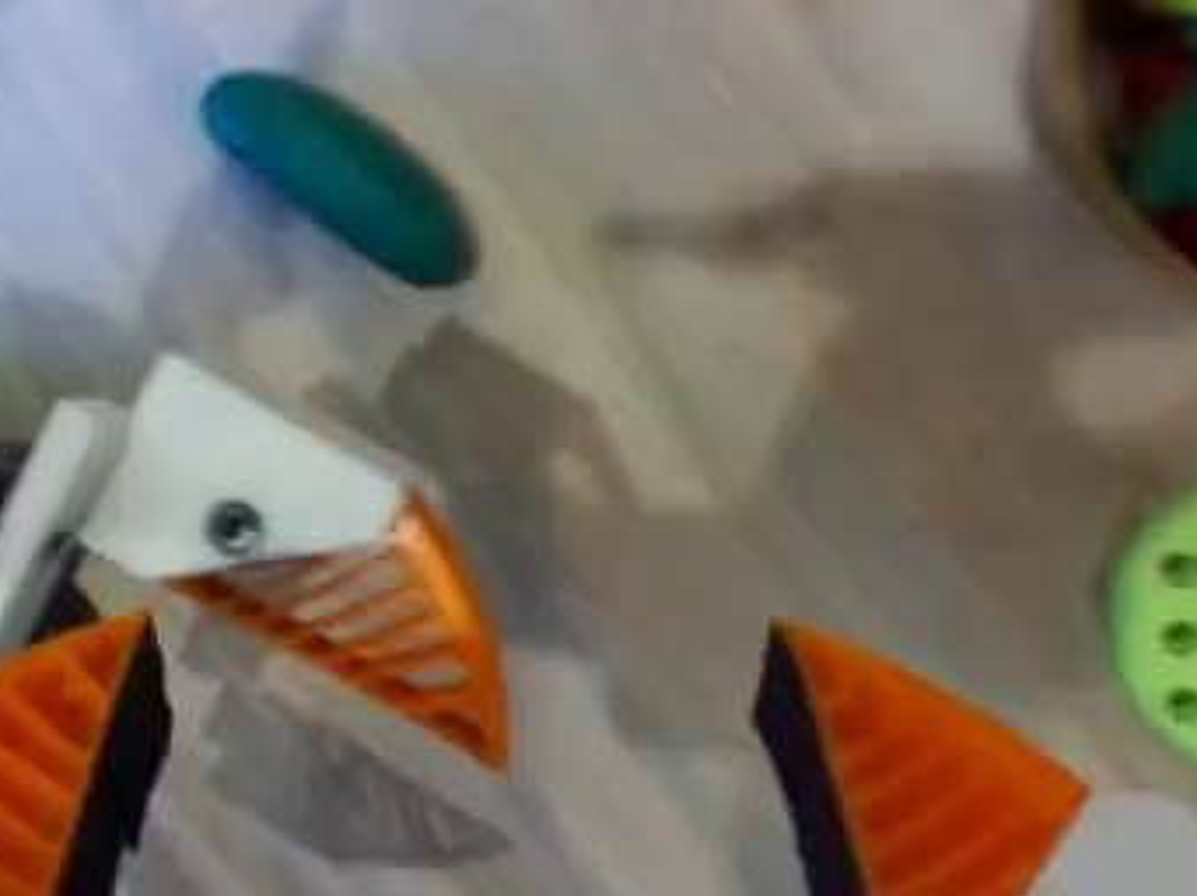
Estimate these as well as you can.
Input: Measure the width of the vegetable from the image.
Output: about 33 mm
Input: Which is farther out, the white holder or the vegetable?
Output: the vegetable
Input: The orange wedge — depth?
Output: about 254 mm
